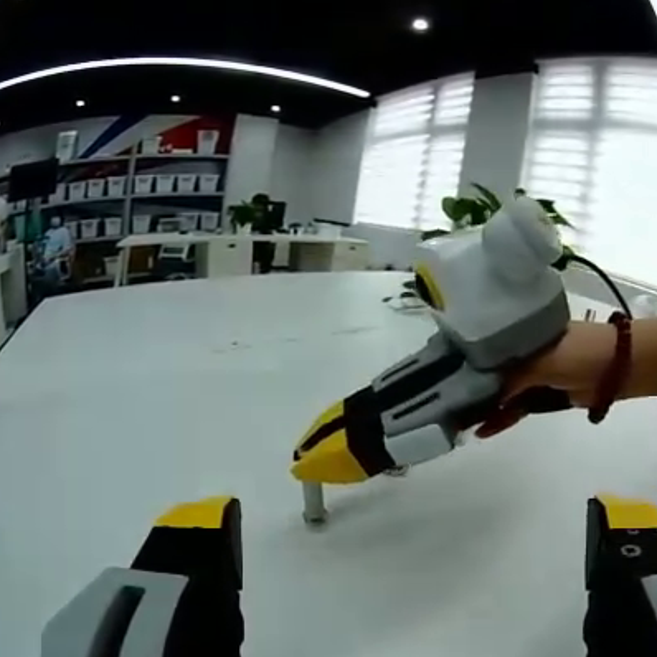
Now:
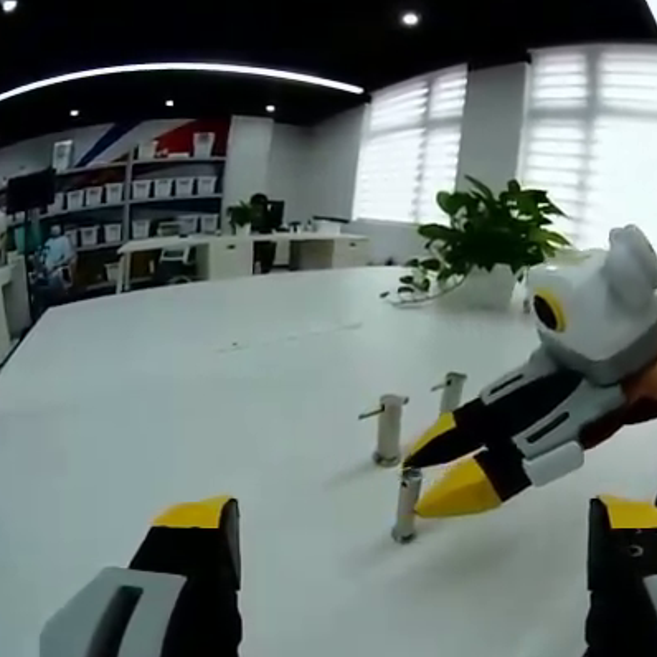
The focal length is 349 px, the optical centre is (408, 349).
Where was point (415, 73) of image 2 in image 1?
[421, 79]
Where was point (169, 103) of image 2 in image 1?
[175, 98]
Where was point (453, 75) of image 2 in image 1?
[459, 82]
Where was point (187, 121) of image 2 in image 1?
[192, 117]
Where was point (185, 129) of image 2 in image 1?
[190, 126]
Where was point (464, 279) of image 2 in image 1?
hidden
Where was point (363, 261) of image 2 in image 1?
[362, 265]
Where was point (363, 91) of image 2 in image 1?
[369, 95]
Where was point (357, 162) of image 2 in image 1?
[360, 166]
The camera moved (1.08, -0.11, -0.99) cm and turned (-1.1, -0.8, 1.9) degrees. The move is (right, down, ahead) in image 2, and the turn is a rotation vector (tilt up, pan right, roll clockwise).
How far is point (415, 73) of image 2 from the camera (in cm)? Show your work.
Match in image 1: (421, 79)
Lens distortion: too large to triangulate
Depth ≈ 311.2 cm
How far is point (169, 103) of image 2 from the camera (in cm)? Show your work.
Match in image 1: (175, 98)
Lens distortion: too large to triangulate
Depth ≈ 314.0 cm
